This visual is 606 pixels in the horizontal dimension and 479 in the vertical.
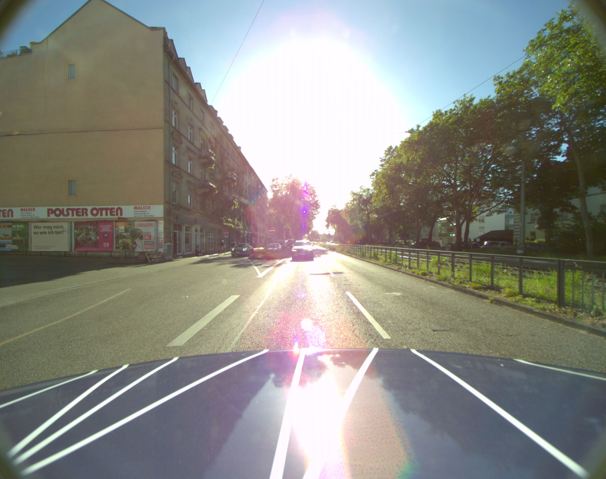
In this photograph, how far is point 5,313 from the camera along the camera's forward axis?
575cm

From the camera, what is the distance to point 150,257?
52.5 feet

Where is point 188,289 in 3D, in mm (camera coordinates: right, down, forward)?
(-4263, 1767, 7830)

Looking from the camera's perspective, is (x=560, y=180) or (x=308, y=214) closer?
(x=560, y=180)

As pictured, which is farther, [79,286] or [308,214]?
[308,214]

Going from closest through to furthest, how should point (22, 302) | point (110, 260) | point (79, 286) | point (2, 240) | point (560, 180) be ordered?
1. point (22, 302)
2. point (79, 286)
3. point (110, 260)
4. point (2, 240)
5. point (560, 180)

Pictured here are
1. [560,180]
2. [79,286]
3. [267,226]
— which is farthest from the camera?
[267,226]

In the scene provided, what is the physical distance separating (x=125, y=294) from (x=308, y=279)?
6.63 metres

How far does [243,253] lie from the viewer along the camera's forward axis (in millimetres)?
23257

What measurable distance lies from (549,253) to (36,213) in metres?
48.0

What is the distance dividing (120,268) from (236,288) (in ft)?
34.5

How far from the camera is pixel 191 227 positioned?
22651mm

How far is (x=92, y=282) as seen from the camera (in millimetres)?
9603

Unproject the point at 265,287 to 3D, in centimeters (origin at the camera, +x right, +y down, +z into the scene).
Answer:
(-142, 168, 781)

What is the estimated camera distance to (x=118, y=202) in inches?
708

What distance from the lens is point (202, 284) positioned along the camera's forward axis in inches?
351

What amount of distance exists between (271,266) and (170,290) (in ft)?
22.1

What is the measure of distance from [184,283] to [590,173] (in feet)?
125

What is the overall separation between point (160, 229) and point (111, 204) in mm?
4934

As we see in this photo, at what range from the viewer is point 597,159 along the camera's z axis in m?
18.4

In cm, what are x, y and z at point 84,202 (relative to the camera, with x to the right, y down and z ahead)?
(-1884, -337, 1828)

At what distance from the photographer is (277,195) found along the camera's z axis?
57.0 m

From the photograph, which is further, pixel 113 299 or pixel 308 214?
pixel 308 214
